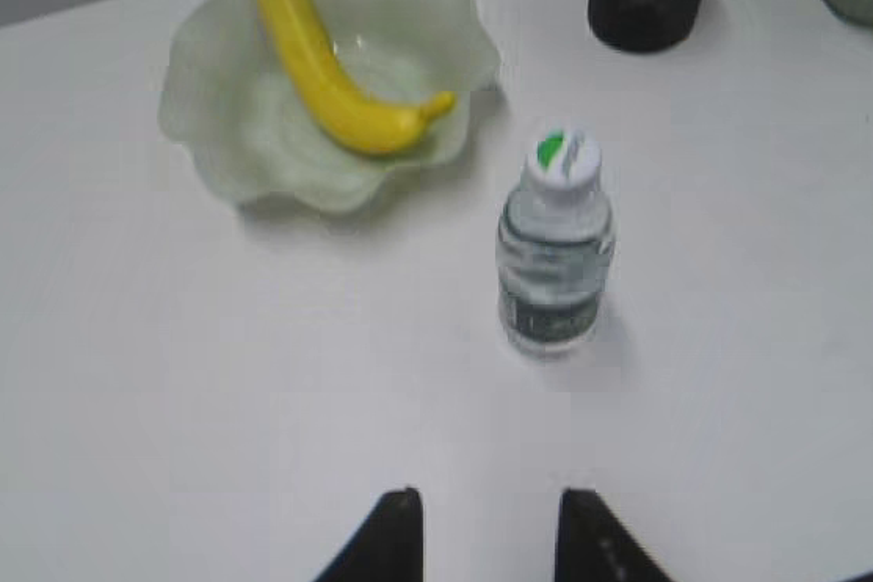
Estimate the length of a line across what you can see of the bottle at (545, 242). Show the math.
Actual span ~ 5.6 cm
Edges: (496, 242), (615, 242)
Apparent span = 615 - 496 = 119 px
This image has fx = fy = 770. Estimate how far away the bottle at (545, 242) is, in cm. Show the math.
Distance = focal length * actual span / apparent span = 770 * 5.6 / 119 = 36.2 cm
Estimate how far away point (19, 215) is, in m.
0.52
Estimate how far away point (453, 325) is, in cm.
47.4
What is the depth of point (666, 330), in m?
0.47
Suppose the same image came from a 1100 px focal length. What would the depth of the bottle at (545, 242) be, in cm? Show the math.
Distance = focal length * actual span / apparent span = 1100 * 5.6 / 119 = 51.8 cm
